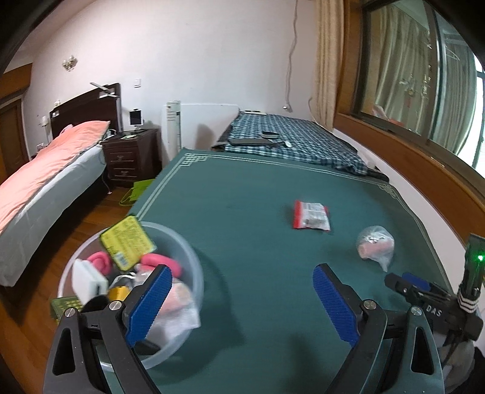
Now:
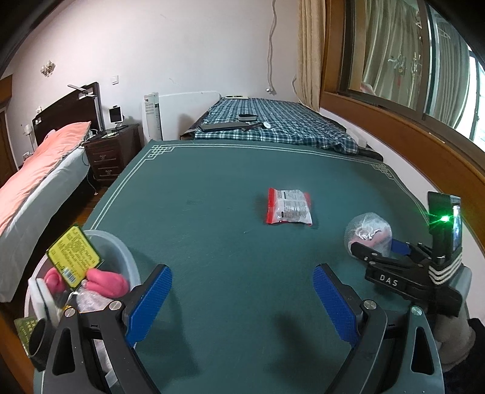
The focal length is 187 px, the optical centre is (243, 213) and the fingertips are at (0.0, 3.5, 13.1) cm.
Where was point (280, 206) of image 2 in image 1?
[306, 215]
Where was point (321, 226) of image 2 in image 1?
[336, 233]
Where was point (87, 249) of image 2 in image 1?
[142, 237]
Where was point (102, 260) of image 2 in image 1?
[155, 248]
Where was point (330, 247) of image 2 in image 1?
[343, 251]
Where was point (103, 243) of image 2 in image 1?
[157, 234]
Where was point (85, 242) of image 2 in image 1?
[140, 230]
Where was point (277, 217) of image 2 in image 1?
[303, 223]
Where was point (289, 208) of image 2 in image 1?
[313, 217]
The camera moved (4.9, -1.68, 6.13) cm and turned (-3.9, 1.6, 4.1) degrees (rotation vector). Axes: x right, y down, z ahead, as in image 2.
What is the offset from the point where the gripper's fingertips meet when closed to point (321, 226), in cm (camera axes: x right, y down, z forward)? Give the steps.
Match in image 1: (336, 233)
Lens distortion: small
With the camera's turn undone = (336, 233) rotated by (3.9, -1.6, -4.1) degrees = (330, 214)
Shift in y = 214 − 226 = -12 px
Pixels from centre = 214 − 213 = 1 px
Depth = (focal length × move down − pixels from centre × move ahead) ÷ shift = (187 × (-1.68) − 1 × 6.13) ÷ (-12) = (-314.16 − 6.13) ÷ (-12) = -320.29 ÷ (-12) = 26.7 cm
Right of the camera ≈ 11.8 cm
Down from the camera ≈ 2.0 cm
Offset = (right, down, depth) − fingertips = (11.8, 2.0, 26.7) − (0.0, 3.5, 13.1) = (11.8, -1.5, 13.6) cm
If I closed now, would that point be between the fingertips? no
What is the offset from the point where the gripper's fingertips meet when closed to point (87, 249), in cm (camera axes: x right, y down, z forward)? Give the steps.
Match in image 1: (142, 237)
Lens distortion: too large to triangulate
Estimated depth ≈ 17.0 cm
Right of the camera ≈ -19.5 cm
Down from the camera ≈ 4.5 cm
Offset = (right, down, depth) − fingertips = (-19.5, 4.5, 17.0) − (0.0, 3.5, 13.1) = (-19.5, 1.0, 3.9) cm
If I closed now, would that point be between the fingertips? no
